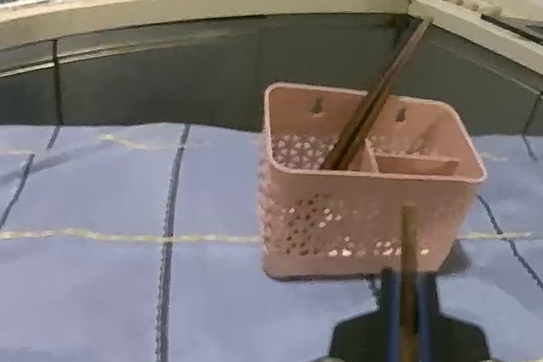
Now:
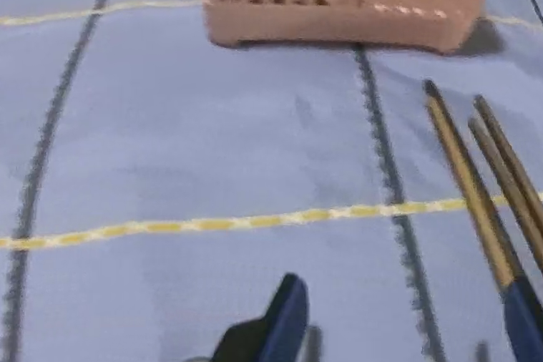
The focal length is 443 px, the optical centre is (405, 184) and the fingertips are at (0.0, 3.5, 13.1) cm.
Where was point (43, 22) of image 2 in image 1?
[122, 242]
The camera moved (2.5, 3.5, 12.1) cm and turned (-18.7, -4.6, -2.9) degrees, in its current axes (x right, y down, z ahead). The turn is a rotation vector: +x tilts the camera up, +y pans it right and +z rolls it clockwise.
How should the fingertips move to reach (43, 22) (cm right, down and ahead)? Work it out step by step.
In image 1: (122, 242)
Lens distortion: too large to triangulate
Depth by eye ≈ 19.1 cm
Right of the camera ≈ -22.4 cm
Down from the camera ≈ -10.0 cm
Offset = (right, down, depth) − fingertips = (-22.4, -10.0, 19.1) − (0.0, 3.5, 13.1) = (-22.4, -13.5, 6.0) cm
Is that point where the fingertips would close? no
